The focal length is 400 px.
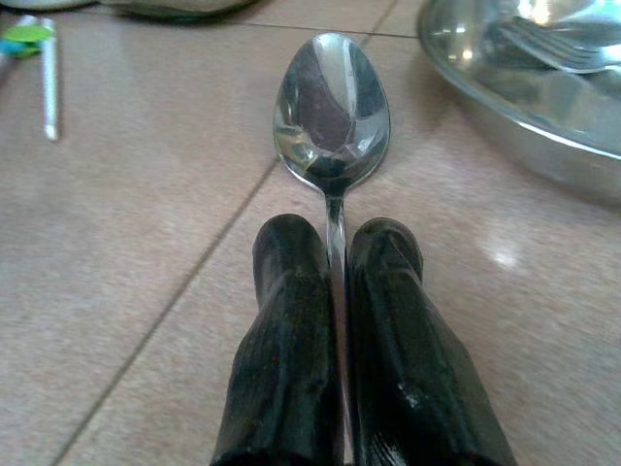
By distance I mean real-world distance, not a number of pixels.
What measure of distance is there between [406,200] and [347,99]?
43mm

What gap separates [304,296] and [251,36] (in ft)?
0.558

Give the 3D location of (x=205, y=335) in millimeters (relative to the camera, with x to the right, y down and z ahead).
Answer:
(-28, 26, 103)

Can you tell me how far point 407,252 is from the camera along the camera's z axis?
0.316ft

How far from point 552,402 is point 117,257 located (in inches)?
4.72

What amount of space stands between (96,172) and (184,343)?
81 millimetres

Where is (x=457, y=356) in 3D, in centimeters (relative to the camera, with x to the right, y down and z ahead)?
(2.3, 1.9, 6.3)

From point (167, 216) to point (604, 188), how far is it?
130 millimetres

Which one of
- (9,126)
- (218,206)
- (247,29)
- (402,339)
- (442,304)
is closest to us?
(402,339)

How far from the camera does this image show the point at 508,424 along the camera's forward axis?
81mm

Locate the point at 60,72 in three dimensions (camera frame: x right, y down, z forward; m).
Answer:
(-0.130, -0.085, 0.200)

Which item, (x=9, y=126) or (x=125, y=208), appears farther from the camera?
(x=9, y=126)

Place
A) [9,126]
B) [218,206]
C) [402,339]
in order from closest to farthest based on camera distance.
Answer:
[402,339] < [218,206] < [9,126]

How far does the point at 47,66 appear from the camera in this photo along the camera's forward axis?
0.668ft

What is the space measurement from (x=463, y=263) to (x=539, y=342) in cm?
2.5

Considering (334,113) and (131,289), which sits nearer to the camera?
(131,289)

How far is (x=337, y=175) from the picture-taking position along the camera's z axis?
0.130m

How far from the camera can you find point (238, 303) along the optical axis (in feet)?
0.350

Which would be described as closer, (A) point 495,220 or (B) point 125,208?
(A) point 495,220

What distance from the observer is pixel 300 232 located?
0.101m

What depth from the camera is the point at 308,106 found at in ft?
0.448

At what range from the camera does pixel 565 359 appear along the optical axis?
86 millimetres

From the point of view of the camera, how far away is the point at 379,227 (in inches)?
4.08
